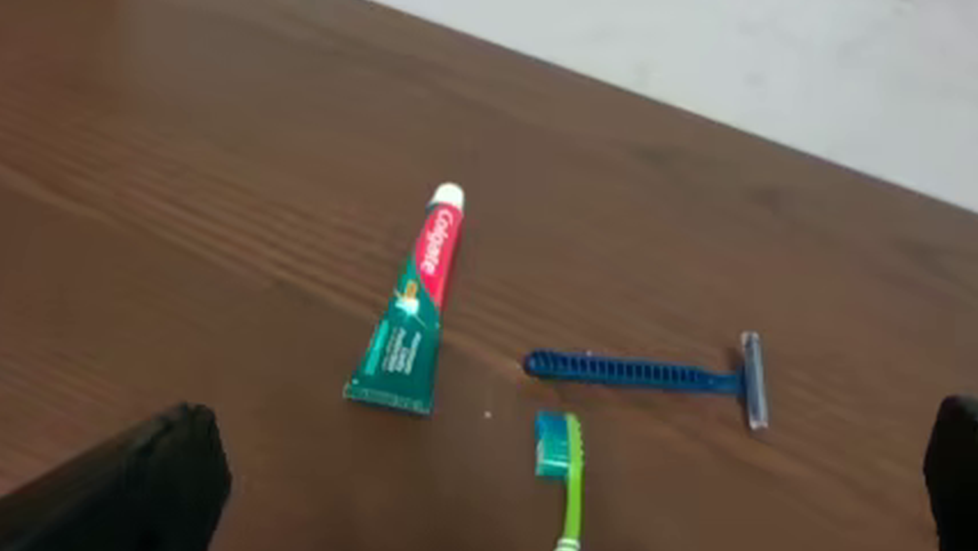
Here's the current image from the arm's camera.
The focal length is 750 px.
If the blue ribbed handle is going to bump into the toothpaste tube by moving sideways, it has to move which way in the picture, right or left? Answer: Left
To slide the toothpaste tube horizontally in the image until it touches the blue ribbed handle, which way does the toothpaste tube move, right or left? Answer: Right
